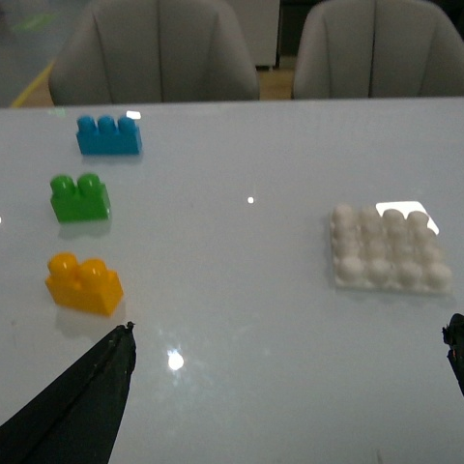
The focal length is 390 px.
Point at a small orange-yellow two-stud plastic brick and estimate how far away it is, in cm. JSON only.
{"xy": [86, 287], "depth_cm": 37.1}
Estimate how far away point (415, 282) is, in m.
0.413
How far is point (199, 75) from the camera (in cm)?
90.0
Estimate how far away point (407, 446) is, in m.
0.304
